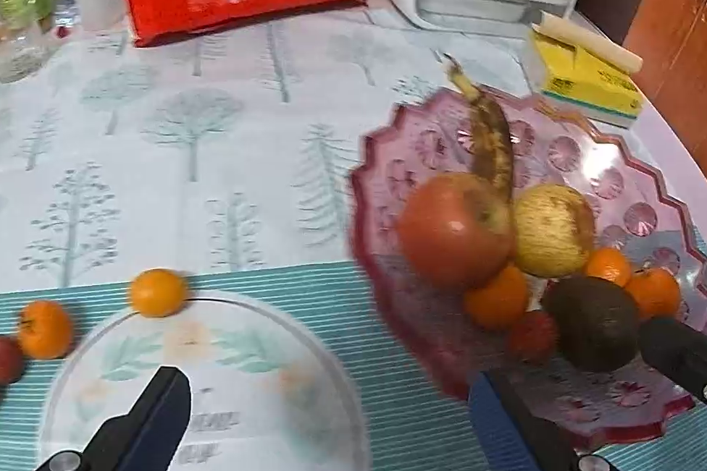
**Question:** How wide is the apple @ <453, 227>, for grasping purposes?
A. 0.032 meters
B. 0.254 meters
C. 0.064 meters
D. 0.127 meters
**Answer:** C

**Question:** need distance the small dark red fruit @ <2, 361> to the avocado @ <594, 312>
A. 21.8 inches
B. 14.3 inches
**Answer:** B

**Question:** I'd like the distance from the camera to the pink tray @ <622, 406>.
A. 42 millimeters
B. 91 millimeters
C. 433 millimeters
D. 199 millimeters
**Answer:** D

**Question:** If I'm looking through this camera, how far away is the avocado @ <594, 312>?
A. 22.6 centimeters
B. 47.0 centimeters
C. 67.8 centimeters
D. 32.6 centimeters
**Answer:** A

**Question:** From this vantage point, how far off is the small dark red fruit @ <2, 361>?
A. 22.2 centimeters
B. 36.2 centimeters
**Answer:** A

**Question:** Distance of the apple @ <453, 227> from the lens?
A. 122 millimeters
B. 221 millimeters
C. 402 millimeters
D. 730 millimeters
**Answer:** B

